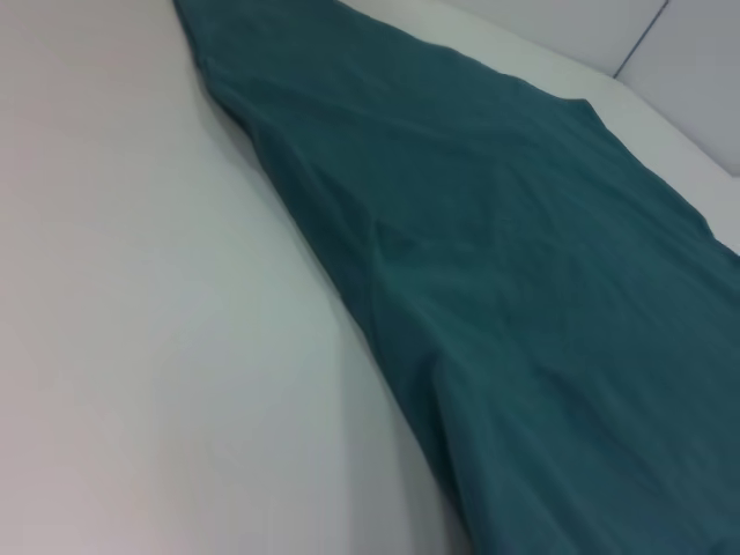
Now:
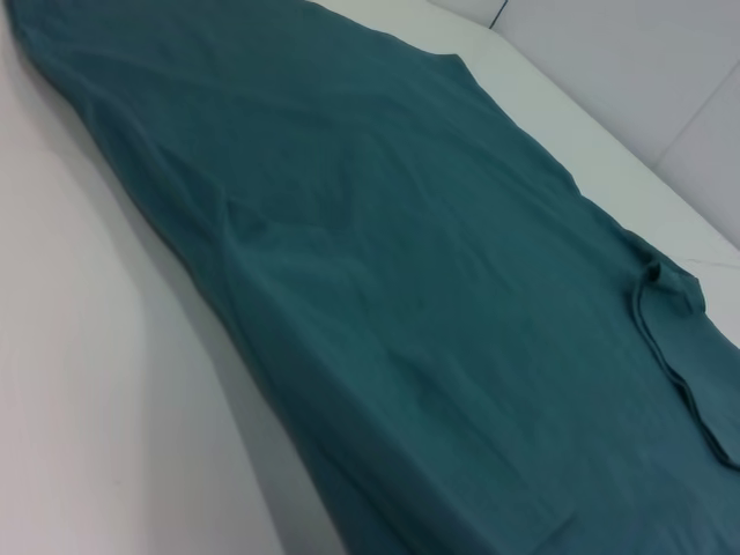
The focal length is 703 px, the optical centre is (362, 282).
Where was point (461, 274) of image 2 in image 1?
[599, 304]
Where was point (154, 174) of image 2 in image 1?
[314, 190]
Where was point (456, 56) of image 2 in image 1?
[584, 100]
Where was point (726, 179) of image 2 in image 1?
out of view
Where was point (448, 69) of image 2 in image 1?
[576, 113]
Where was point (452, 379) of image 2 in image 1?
[596, 402]
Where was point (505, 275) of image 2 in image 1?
[644, 310]
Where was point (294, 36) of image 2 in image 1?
[430, 77]
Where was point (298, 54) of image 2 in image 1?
[435, 93]
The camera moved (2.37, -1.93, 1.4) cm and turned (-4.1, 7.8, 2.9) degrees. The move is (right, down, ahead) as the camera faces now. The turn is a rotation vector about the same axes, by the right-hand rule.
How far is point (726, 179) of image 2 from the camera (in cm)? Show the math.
Match in image 1: out of view, so can't triangulate
Estimated depth ~ 89.4 cm
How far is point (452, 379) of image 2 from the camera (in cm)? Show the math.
Match in image 1: (596, 402)
Lens distortion: small
With the camera's turn undone = (596, 402) rotated by (4.1, -7.8, -2.9) degrees = (496, 338)
Shift in x = 496 - 452 = 44 px
Pixels from centre = 496 - 362 = 134 px
Depth = (focal length * move right - pixels from centre * move ahead) / shift = (703 * 2.37 - 134 * 1.4) / 44 = (1666.11 - 187.6) / 44 = 1478.51 / 44 = 33.6 cm
